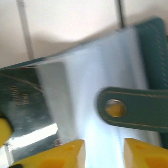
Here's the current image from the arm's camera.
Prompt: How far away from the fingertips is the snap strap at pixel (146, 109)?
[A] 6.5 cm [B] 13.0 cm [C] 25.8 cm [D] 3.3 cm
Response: D

